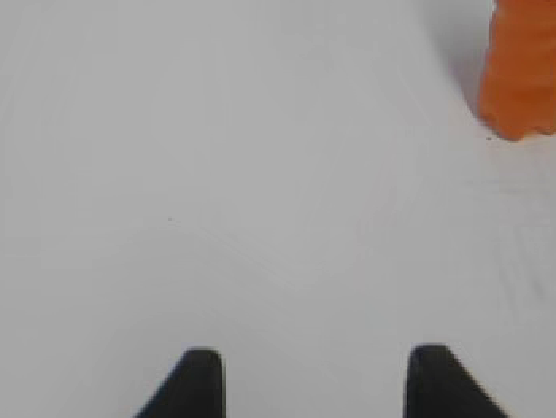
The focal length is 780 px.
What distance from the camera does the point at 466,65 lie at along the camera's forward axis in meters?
0.61

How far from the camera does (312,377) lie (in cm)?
43.8

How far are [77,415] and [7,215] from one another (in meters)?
0.17

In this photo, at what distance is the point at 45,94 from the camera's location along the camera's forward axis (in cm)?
62.5

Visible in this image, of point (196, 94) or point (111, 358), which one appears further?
point (196, 94)

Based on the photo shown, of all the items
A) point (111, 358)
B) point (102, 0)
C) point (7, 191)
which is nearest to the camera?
point (111, 358)

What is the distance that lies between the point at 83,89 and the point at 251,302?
254 mm

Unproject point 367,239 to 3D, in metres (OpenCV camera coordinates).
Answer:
(0.058, 0.019, 0.500)

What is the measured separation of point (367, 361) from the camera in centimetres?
44.2

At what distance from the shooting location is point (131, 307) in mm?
480

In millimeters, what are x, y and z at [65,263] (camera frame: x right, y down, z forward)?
(-136, 34, 508)

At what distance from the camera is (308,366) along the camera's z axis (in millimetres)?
443

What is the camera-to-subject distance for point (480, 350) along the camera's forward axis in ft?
1.45

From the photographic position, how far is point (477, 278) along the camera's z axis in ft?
1.55

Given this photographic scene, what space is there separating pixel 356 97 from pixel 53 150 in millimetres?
230

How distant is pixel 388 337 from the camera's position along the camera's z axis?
1.478ft

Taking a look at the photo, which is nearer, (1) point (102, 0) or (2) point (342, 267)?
(2) point (342, 267)

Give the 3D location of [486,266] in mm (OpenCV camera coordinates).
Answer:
(128, 35, 478)

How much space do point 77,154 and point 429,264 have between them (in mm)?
268

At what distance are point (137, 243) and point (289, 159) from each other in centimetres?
12.2

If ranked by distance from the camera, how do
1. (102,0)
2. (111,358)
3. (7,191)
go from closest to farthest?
(111,358) → (7,191) → (102,0)

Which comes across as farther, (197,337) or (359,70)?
(359,70)
